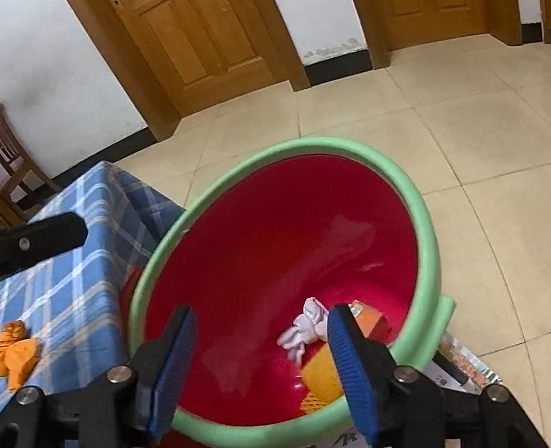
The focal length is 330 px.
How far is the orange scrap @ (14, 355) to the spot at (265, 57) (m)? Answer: 1.881
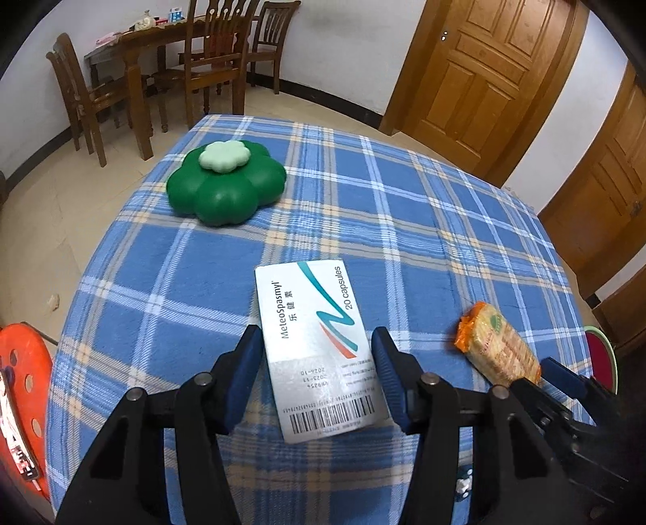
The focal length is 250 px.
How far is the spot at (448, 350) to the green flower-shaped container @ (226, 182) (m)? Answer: 0.193
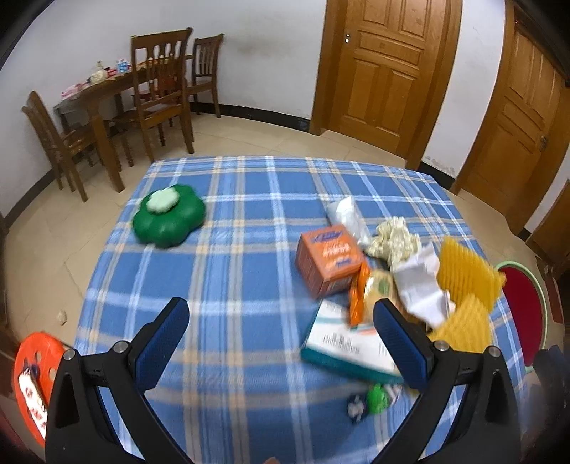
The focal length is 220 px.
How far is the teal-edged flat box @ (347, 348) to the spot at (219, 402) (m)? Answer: 0.109
